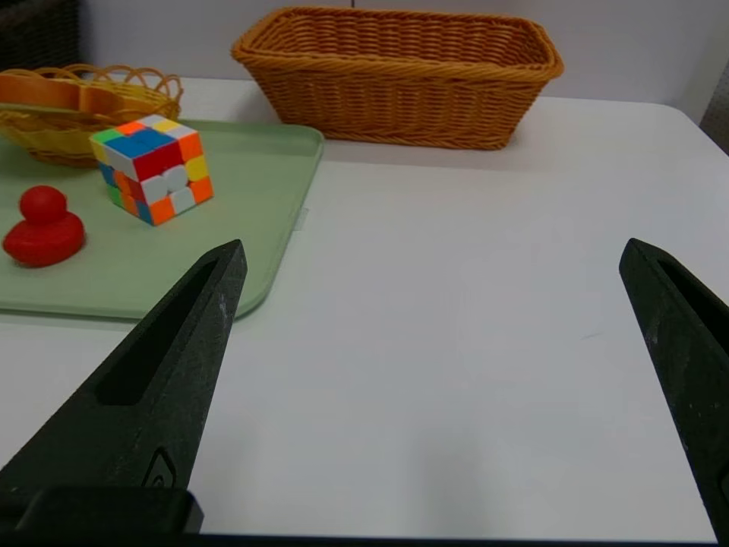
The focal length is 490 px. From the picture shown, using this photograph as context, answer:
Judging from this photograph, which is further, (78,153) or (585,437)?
(78,153)

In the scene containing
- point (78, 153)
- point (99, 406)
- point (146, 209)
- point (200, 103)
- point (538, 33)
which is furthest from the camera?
point (200, 103)

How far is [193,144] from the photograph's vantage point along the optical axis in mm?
366

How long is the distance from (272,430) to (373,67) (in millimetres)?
300

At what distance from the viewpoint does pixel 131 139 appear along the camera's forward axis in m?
0.354

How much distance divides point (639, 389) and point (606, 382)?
0.056 feet

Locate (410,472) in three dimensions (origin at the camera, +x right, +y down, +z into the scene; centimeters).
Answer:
(2.1, 9.0, 22.1)

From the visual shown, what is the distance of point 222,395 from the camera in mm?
255

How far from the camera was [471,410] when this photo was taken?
0.806ft

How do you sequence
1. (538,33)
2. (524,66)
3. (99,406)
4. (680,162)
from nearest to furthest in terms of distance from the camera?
(99,406)
(524,66)
(680,162)
(538,33)

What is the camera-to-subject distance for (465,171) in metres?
0.439

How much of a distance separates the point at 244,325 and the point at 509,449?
162mm

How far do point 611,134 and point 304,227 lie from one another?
352 mm

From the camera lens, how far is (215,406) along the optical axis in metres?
0.250

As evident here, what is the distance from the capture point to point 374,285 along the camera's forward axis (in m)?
0.321

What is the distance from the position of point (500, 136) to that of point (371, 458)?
0.339 m

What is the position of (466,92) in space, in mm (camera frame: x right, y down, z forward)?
(88, -155, 417)

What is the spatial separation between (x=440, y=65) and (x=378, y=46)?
0.186m

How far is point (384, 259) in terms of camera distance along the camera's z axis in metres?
0.341

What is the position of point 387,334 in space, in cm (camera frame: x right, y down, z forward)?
(1.4, 3.6, 28.7)

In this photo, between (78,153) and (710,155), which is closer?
(78,153)

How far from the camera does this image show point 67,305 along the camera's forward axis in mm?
294

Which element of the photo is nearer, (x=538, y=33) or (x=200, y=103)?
(x=538, y=33)
